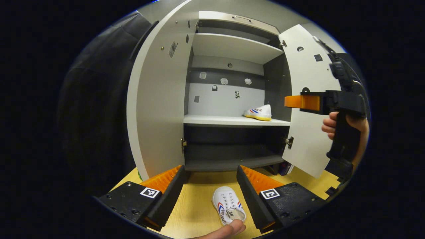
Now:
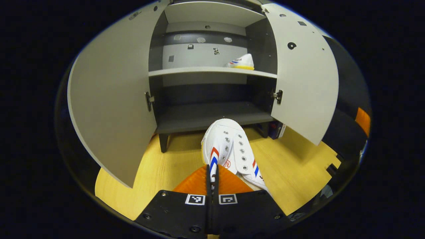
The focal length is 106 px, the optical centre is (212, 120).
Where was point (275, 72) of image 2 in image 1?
[289, 119]
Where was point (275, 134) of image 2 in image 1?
[284, 171]
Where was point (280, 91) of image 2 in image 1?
[291, 137]
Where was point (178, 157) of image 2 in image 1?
[198, 189]
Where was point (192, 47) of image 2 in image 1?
[216, 88]
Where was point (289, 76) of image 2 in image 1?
[300, 124]
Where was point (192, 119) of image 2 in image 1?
[214, 161]
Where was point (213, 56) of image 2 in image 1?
[234, 100]
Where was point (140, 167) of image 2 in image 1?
hidden
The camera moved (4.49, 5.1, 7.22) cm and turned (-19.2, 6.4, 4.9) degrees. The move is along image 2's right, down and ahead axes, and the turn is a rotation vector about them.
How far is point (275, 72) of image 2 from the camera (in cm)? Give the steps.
Same point in image 1: (289, 119)
Lens distortion: too large to triangulate
Estimated depth ~ 33.6 cm
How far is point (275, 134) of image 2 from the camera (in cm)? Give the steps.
Same point in image 1: (284, 171)
Lens distortion: too large to triangulate
Estimated depth ~ 42.4 cm
